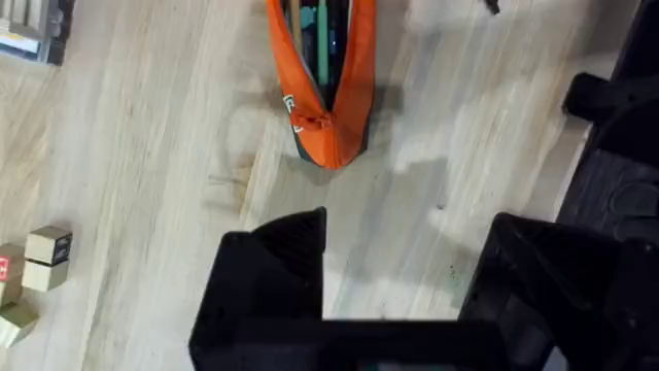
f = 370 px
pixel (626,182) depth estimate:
1191 mm.
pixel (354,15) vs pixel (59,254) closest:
Pixel (354,15).
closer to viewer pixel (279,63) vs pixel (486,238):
Pixel (279,63).
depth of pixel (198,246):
443 mm.
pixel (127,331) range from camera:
457 mm.
